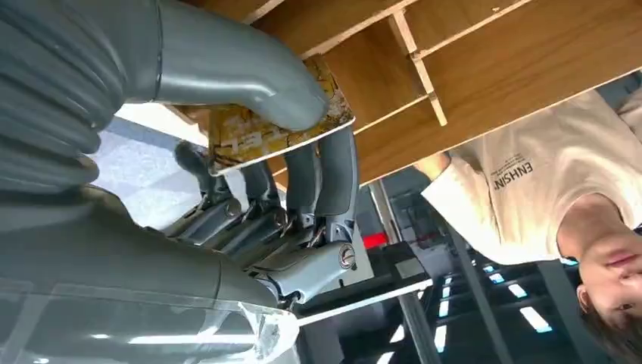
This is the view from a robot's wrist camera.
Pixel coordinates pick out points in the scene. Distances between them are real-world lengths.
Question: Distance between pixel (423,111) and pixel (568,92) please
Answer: 66 mm

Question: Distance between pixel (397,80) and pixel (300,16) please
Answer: 59 mm

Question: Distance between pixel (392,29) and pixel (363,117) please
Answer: 46 mm

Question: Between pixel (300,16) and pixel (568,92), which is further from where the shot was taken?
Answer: Pixel (568,92)

